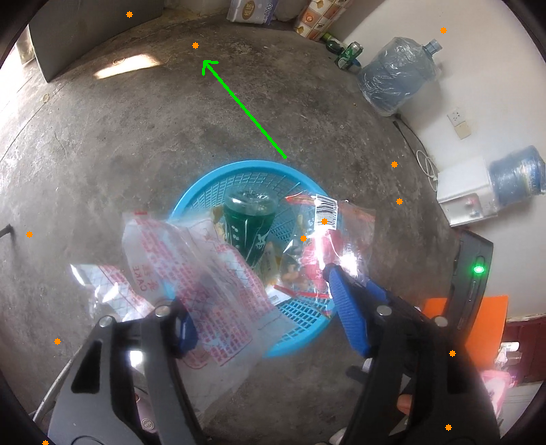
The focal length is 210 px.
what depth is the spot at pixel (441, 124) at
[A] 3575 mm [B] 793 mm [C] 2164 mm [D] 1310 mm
B
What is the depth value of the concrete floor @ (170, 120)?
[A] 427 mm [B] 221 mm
A
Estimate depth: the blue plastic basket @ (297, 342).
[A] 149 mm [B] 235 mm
B
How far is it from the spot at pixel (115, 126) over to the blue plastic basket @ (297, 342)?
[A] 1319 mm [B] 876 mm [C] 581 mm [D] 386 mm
C
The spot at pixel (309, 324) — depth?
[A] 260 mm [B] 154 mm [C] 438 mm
A
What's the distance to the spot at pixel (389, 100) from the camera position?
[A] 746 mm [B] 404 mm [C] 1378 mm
A
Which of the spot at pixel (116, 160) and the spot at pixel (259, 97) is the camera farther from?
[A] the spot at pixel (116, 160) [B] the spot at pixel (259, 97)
B
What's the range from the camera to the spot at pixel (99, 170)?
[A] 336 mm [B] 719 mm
A
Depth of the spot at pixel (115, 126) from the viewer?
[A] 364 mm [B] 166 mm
A
